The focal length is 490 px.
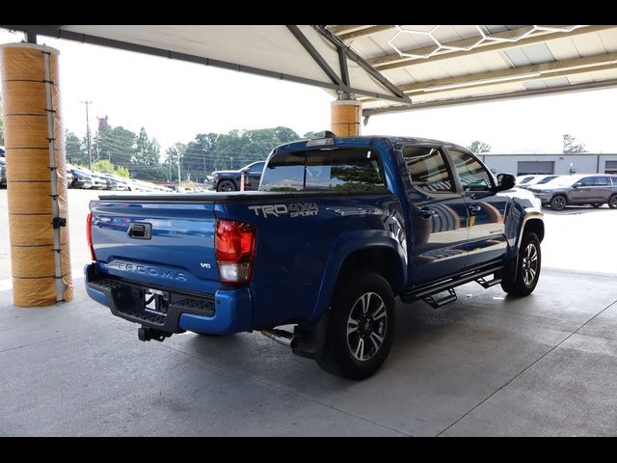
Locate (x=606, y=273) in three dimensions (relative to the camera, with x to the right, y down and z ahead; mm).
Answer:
(4675, 657, 7727)

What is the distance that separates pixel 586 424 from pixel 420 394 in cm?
102

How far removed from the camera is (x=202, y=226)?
2957mm

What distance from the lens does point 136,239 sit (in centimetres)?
345

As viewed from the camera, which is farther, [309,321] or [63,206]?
[63,206]

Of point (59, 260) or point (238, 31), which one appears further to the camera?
point (238, 31)

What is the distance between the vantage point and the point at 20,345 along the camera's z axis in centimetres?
454

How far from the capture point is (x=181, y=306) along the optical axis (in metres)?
3.10

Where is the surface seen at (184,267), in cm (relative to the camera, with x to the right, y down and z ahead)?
(-79, 23, 315)

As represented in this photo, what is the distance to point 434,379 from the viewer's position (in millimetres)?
3746

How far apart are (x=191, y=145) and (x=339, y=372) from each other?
4254 cm

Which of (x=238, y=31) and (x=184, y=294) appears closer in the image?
(x=184, y=294)

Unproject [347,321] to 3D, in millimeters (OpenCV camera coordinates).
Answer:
(280, 647, 3537)

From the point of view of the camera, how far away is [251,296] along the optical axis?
9.55 feet

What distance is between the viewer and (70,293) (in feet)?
20.4

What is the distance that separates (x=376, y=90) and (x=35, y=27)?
783 cm

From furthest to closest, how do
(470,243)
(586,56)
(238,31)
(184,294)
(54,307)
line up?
(586,56) → (238,31) → (54,307) → (470,243) → (184,294)

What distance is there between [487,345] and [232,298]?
2691 millimetres

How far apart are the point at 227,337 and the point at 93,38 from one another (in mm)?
4272

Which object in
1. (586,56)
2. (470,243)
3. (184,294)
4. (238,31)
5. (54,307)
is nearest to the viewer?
(184,294)

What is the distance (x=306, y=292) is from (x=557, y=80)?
10620 mm

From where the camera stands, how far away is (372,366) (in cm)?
379

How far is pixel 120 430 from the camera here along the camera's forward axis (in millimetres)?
3016
